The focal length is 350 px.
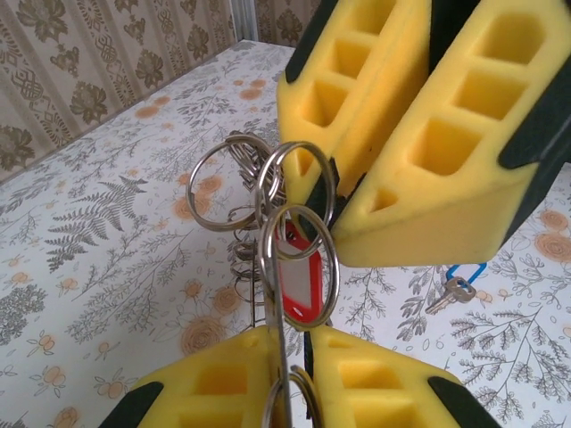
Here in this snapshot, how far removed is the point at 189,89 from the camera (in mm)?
642

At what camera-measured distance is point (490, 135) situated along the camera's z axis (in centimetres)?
6.3

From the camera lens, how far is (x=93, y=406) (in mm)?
273

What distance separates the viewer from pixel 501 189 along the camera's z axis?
0.060m

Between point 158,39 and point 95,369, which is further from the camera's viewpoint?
point 158,39

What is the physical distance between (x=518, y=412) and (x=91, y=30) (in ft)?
2.358

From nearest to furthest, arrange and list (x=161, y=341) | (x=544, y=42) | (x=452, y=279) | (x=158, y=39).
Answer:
1. (x=544, y=42)
2. (x=161, y=341)
3. (x=452, y=279)
4. (x=158, y=39)

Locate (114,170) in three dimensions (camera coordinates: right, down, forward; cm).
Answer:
(-24.4, -6.1, 48.5)

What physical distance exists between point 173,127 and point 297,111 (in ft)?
1.702

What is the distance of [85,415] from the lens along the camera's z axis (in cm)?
26.9

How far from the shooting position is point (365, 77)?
0.078 metres

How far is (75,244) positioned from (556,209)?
545 mm

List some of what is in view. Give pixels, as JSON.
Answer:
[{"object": "keyring", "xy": [270, 192]}, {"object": "white label window", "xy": [299, 281]}]

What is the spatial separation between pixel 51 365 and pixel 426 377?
34.4cm

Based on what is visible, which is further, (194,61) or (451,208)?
(194,61)

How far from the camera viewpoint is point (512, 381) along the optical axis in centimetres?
26.7

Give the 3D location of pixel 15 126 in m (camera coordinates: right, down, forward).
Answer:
(-0.399, -0.129, 0.503)

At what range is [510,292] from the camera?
31.9 centimetres
